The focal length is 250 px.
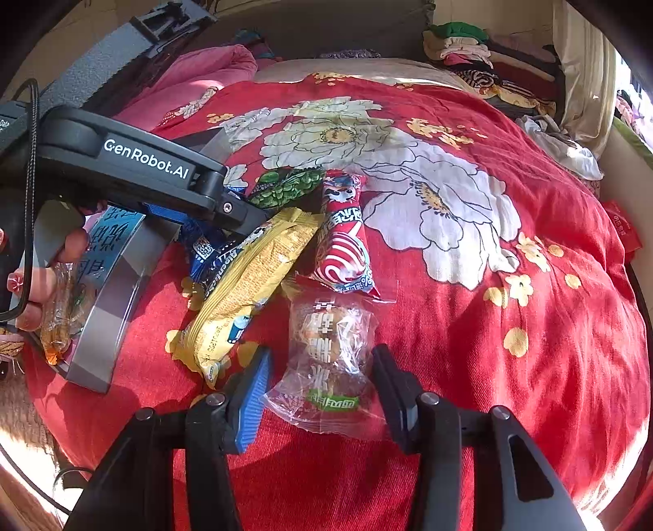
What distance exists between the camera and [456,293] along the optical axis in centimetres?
12.9

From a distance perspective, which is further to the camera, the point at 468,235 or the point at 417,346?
the point at 468,235

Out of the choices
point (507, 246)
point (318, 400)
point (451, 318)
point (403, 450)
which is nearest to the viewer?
point (403, 450)

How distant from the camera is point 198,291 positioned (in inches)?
5.75

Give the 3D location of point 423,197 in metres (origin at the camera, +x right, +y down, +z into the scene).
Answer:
(0.070, -0.062, 0.159)

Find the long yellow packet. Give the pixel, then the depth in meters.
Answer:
(249,281), 0.120 meters

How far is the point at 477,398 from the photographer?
90 mm

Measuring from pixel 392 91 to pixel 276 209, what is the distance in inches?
17.46

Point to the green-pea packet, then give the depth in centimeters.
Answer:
(285,186), 14.2 centimeters

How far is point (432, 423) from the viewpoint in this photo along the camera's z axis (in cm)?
6.2

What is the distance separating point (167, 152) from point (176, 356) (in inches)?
4.38

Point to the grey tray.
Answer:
(106, 326)

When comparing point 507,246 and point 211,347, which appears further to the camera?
point 507,246

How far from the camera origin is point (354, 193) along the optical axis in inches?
5.34

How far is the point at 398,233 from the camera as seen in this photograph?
0.489ft

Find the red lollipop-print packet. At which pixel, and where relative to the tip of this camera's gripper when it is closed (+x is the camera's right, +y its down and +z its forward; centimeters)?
(347,237), offset (1.0, -6.0, -1.2)

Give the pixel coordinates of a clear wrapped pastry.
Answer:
(330, 347)

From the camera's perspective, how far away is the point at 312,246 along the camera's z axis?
5.09 inches

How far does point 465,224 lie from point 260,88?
23.86 inches

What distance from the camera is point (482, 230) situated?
0.486 ft

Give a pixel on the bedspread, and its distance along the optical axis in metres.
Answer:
(509, 347), 0.103 metres

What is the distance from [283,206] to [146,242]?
0.388ft

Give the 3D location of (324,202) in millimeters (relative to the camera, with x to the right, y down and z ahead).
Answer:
(0, -46, 134)
